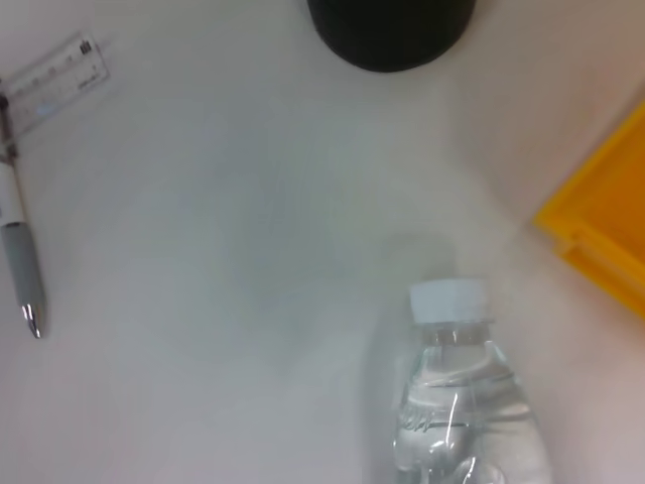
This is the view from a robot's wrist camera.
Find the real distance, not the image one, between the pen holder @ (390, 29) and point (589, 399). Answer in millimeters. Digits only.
179
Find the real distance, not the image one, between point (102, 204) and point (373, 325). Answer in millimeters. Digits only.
143
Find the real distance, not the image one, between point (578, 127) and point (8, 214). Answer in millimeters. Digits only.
268
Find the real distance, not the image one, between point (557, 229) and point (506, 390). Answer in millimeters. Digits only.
74
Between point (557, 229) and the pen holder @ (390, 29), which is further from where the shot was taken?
pen holder @ (390, 29)
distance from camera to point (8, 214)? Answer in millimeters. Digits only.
293
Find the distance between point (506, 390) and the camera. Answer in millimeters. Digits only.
248
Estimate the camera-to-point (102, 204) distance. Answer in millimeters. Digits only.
297
